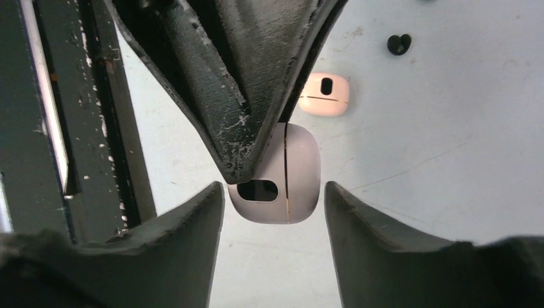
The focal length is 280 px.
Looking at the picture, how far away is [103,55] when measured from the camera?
0.307 metres

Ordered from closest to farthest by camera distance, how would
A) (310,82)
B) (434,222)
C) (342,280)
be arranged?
(342,280)
(310,82)
(434,222)

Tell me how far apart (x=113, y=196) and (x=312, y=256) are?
0.228m

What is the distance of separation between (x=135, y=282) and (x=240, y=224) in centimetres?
25.4

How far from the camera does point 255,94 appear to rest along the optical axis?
93mm

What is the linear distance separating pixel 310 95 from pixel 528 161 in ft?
0.870

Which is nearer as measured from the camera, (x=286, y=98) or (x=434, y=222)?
(x=286, y=98)

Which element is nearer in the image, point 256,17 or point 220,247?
point 256,17

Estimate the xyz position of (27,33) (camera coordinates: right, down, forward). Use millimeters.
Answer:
(-270, -133, 300)

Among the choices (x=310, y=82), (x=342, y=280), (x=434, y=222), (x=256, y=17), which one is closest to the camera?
(x=256, y=17)

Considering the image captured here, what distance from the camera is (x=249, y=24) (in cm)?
8.3

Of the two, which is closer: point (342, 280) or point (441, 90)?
point (342, 280)

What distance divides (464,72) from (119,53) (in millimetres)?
394

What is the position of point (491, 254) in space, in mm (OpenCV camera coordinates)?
(30, 14, 38)

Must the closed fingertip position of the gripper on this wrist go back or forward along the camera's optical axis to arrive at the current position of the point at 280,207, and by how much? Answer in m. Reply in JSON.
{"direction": "back", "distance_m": 0.020}

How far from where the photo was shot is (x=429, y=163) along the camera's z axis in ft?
1.020

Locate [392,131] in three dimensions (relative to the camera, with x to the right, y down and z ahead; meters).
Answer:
(0.133, -0.025, 0.311)

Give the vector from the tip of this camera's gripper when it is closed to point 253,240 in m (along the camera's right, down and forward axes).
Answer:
(-0.022, 0.078, 0.156)

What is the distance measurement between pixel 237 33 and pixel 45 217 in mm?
333

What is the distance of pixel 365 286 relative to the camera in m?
0.081

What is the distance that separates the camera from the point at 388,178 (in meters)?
0.310

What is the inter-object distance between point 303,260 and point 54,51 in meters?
0.361

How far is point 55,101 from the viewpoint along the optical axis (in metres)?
0.301

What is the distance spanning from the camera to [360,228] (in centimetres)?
8.5

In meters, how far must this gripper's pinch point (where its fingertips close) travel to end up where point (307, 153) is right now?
0.037

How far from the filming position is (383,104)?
0.311 meters

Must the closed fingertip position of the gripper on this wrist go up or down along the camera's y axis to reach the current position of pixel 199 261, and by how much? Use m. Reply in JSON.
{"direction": "down", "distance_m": 0.022}
